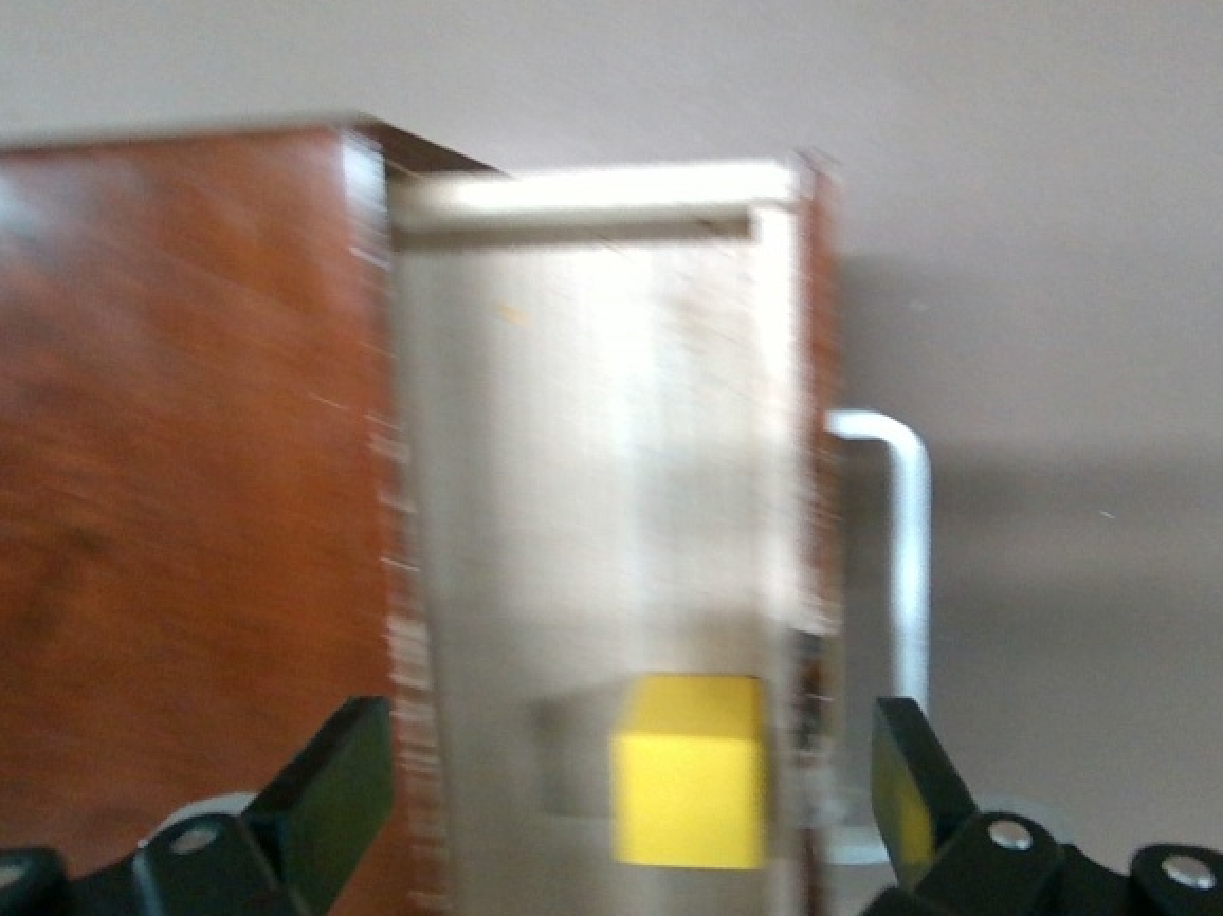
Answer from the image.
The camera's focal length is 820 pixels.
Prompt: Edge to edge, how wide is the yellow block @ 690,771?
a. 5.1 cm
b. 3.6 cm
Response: a.

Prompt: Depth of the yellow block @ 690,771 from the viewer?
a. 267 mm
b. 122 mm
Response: a.

